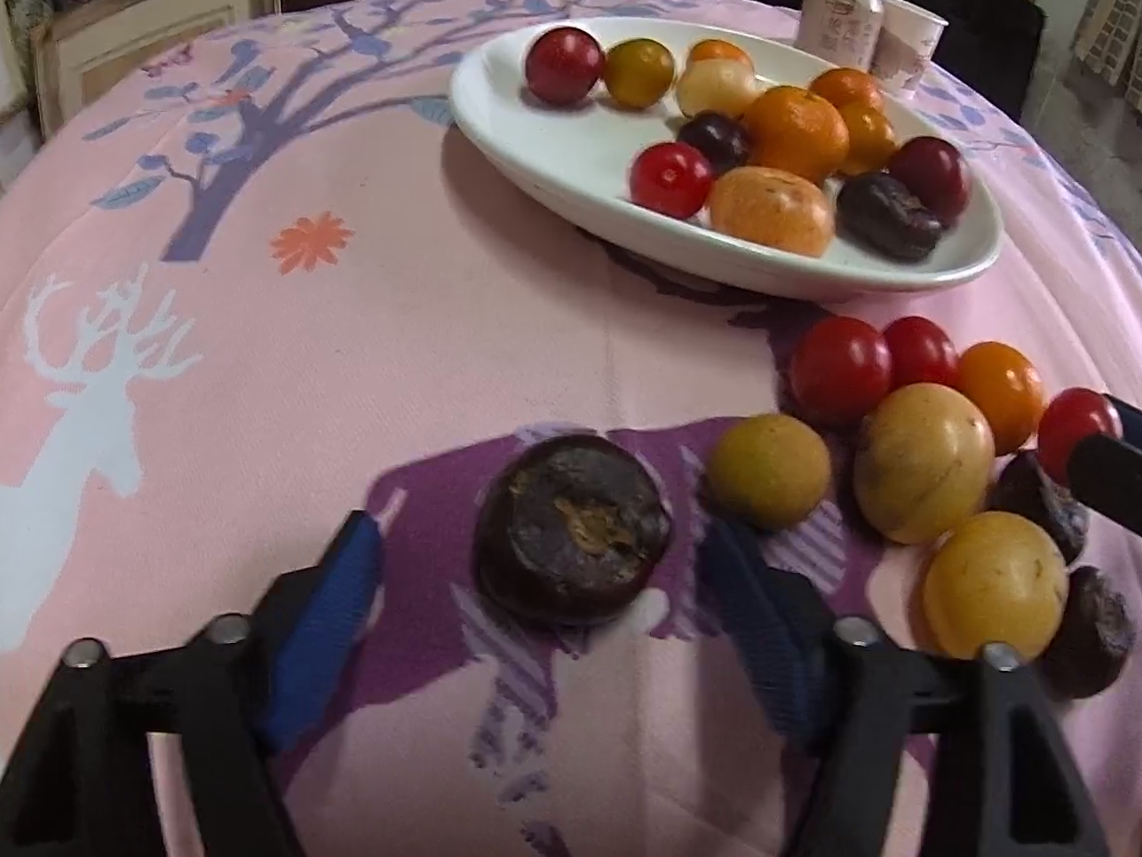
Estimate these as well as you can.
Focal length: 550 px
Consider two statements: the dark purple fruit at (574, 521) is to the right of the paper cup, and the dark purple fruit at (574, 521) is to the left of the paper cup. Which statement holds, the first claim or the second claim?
the second claim
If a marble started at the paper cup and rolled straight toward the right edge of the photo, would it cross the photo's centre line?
no
